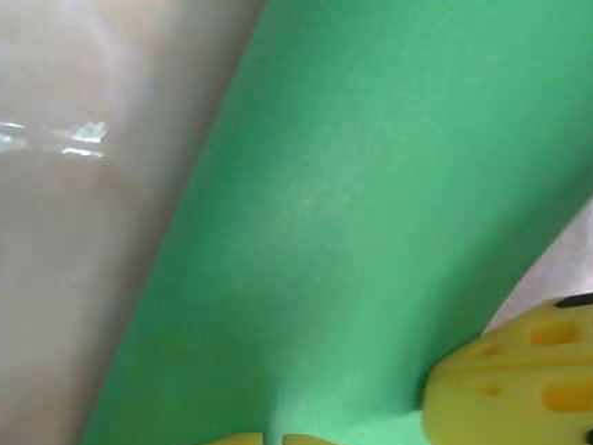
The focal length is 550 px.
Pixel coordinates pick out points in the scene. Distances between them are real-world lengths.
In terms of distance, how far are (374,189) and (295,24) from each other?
3.1cm

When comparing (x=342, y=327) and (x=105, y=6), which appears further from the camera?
(x=342, y=327)

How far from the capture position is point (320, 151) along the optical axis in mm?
83

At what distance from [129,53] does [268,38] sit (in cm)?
1.9

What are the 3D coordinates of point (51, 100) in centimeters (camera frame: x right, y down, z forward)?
(-2.7, -1.4, 6.0)

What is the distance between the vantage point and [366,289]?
0.324ft

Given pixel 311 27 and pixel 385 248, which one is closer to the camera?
pixel 311 27

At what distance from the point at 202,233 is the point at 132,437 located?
3.0cm

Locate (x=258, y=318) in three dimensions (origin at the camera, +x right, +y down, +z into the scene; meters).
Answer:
(-0.006, 0.015, 0.084)

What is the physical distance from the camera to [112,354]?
71mm

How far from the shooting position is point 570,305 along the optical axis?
4.71 inches

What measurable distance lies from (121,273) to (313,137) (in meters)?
0.033

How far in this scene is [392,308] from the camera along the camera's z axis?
0.345 feet

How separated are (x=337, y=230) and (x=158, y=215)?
0.031 metres

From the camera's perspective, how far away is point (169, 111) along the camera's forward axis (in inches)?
2.77

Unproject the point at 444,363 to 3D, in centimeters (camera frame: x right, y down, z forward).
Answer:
(3.1, 2.9, 11.3)

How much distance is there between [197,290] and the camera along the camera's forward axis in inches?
2.97

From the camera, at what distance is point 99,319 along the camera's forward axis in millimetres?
69

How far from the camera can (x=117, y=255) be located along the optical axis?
0.069m

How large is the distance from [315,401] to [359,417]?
15 millimetres
